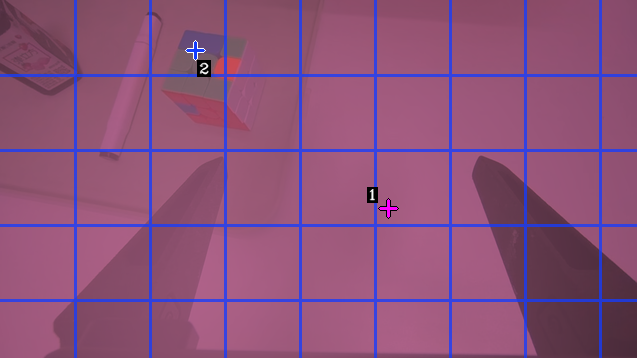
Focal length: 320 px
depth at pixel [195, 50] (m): 0.25
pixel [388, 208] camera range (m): 0.26
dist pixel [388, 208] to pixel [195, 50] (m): 0.19
